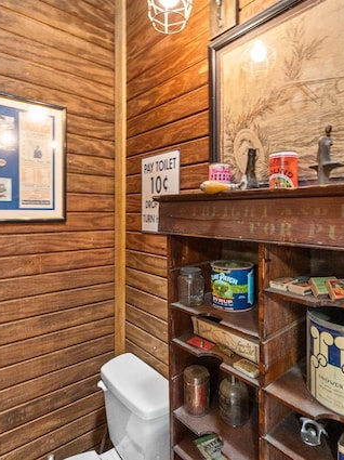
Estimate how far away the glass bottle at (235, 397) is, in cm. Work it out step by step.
Edge pixels: (233, 375), (233, 426)
Real size: about 17.7 cm
Size in the image = 426 - 375 = 51 px
Focal length: about 290 px
Depth = focal length * real size / size in the image = 290 * 17.7 / 51 = 100.6 cm
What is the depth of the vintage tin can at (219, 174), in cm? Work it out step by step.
Edge pixels: (208, 173), (231, 173)
Real size: about 7.5 cm
Size in the image = 231 - 208 = 23 px
Depth = focal length * real size / size in the image = 290 * 7.5 / 23 = 94.6 cm
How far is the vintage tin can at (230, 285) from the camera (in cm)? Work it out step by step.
Edge pixels: (233, 260), (233, 311)
Real size: about 16.6 cm
Size in the image = 311 - 260 = 51 px
Depth = focal length * real size / size in the image = 290 * 16.6 / 51 = 94.4 cm
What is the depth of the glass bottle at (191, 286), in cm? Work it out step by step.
Edge pixels: (191, 266), (191, 306)
Real size: about 15.0 cm
Size in the image = 306 - 266 = 40 px
Depth = focal length * real size / size in the image = 290 * 15.0 / 40 = 108.8 cm
